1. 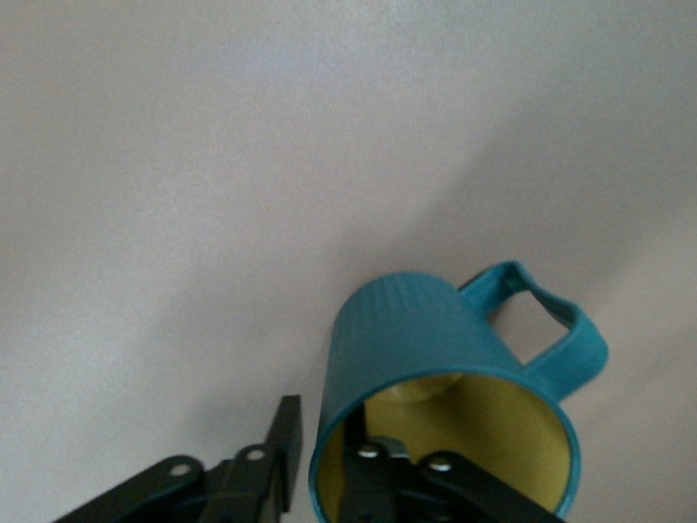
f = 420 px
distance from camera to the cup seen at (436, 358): 12.5 cm.
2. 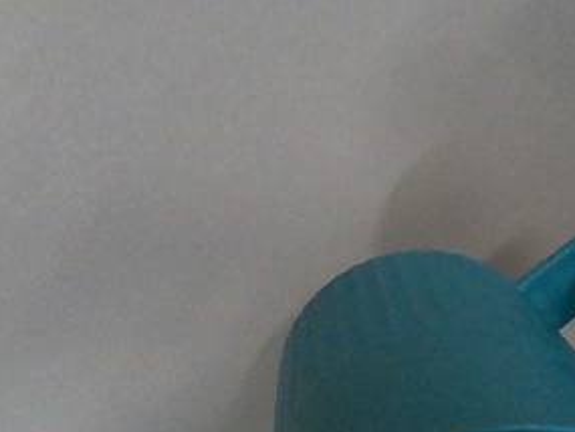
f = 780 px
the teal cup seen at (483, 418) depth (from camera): 11.6 cm.
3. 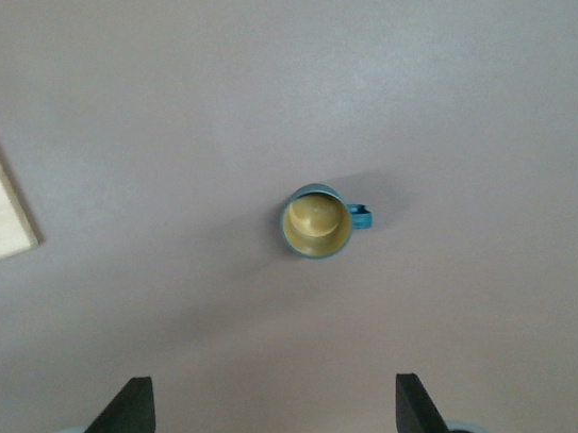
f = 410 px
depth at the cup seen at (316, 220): 56.8 cm.
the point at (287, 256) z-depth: 58.4 cm.
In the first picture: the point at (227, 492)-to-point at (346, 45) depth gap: 8.7 cm.
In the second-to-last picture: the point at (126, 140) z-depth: 26.1 cm.
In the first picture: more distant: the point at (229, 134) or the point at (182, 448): The point at (182, 448).
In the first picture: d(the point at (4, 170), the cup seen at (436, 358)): 21.1 cm.
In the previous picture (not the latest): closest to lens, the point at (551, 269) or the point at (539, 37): The point at (551, 269).
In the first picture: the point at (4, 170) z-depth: 19.4 cm.
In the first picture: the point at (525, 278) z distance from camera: 19.0 cm.
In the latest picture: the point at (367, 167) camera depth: 55.4 cm.
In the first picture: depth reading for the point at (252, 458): 11.5 cm.
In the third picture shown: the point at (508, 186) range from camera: 54.7 cm.
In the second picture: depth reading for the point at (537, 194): 26.2 cm.
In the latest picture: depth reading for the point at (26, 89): 56.3 cm.
